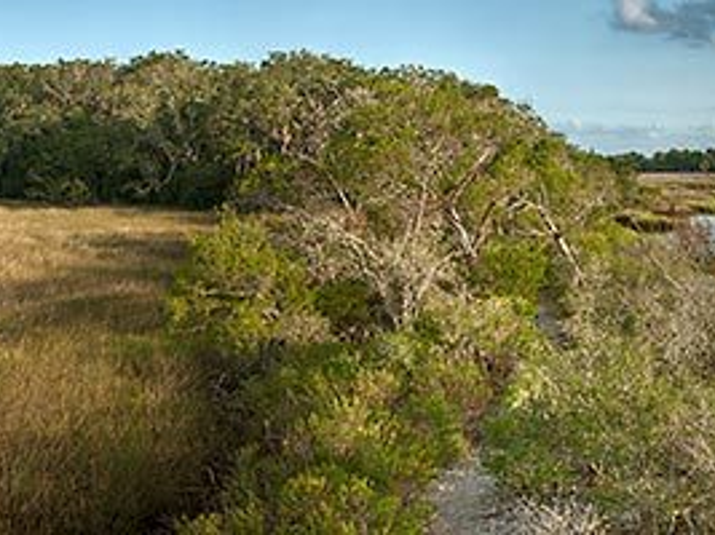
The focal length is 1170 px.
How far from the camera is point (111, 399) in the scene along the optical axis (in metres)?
14.6

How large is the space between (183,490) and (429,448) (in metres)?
2.56

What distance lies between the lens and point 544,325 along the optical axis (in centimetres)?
2545

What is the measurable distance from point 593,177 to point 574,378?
1247 inches

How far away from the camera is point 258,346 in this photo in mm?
18081

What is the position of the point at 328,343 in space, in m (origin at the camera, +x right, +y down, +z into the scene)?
(-0.43, 1.15, 17.78)

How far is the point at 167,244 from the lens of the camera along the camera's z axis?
42.0m

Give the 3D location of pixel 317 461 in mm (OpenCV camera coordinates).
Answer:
(-370, 1826, 11121)

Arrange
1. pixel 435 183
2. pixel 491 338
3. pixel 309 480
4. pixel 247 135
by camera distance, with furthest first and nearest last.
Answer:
pixel 247 135 → pixel 435 183 → pixel 491 338 → pixel 309 480

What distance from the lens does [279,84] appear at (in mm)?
64583

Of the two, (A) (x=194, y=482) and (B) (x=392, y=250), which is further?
(B) (x=392, y=250)

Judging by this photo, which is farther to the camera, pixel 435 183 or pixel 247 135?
pixel 247 135

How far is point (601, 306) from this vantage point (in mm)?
20911

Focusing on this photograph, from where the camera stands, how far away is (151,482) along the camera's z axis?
39.6 feet

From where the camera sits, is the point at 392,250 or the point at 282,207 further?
the point at 282,207

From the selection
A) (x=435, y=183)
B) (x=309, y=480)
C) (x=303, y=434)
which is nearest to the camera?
(x=309, y=480)

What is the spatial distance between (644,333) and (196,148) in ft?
181

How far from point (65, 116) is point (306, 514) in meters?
73.6

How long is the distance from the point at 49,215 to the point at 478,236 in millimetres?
38386

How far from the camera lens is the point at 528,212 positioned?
27.6 meters

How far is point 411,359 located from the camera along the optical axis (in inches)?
616

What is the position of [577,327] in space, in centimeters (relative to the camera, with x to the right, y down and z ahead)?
(313, 86, 1649)

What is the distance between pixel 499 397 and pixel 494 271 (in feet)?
23.9
